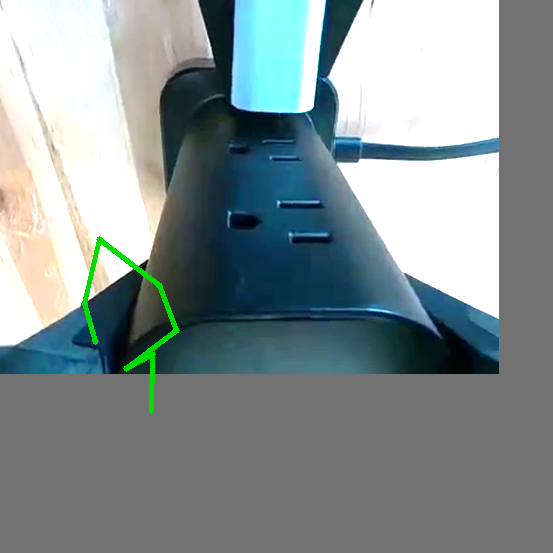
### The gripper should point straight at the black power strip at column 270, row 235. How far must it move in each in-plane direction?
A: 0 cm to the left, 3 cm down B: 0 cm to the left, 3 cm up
B

